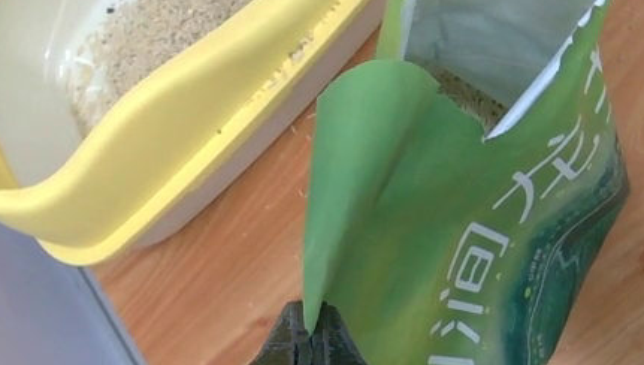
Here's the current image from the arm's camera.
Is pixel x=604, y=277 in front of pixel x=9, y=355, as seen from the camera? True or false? True.
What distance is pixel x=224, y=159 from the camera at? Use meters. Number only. 0.43
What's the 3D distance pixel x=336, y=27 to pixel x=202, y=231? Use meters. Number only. 0.21
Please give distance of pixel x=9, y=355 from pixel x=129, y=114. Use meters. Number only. 0.27
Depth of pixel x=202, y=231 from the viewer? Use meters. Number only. 0.53
